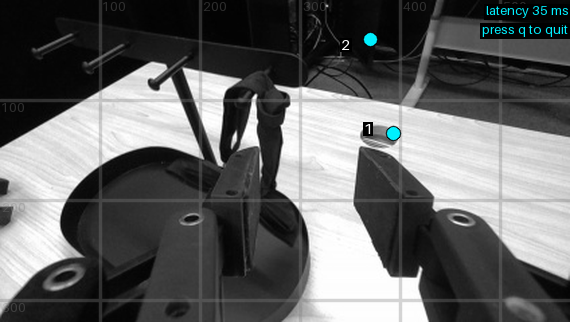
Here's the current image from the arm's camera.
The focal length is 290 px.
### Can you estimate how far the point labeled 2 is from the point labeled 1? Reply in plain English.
The straight-line distance between the point labeled 1 and the point labeled 2 is 1.245 m.

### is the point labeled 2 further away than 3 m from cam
no

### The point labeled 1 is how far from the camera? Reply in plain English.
The point labeled 1 has a depth from the camera of 0.410 m.

